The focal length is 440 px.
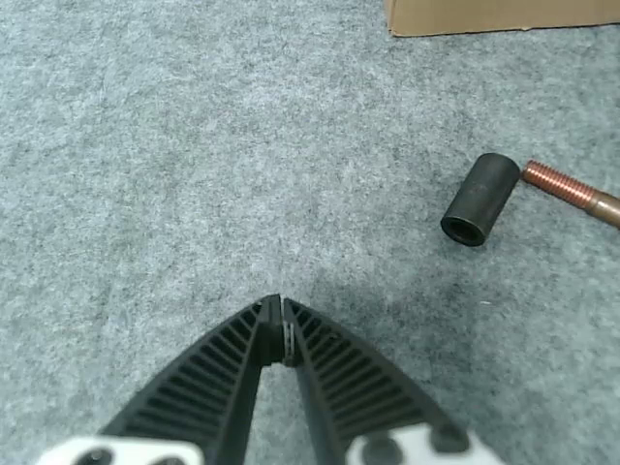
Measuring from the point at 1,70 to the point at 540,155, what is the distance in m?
0.26

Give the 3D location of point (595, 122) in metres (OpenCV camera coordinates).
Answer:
(0.127, -0.049, 0.195)

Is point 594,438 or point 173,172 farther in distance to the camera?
point 173,172

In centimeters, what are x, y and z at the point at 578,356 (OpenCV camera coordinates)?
(9.6, 4.4, 15.6)

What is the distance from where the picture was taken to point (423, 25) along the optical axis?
0.696 feet

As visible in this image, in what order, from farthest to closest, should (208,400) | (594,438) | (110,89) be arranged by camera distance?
(110,89)
(594,438)
(208,400)

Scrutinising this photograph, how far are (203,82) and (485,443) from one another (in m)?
0.19

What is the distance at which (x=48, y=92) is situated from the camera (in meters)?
0.21

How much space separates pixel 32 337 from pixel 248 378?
11.2 centimetres

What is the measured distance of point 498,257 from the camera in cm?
17.1

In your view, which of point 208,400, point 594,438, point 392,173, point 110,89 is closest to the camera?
point 208,400

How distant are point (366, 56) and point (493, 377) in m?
0.15

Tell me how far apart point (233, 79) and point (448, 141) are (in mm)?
105

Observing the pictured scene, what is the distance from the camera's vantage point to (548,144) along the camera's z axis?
19.1 centimetres

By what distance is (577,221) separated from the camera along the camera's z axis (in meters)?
0.18

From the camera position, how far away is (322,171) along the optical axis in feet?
0.62

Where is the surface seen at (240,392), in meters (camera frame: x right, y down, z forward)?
(-0.014, 0.034, 0.092)

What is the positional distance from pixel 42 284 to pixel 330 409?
5.59 inches

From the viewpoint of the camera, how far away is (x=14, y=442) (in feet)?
0.49

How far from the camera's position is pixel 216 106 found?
20.6 cm

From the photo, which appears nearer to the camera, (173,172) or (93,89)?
(173,172)

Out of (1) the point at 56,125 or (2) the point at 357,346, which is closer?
(2) the point at 357,346

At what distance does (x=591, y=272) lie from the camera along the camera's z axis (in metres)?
0.17
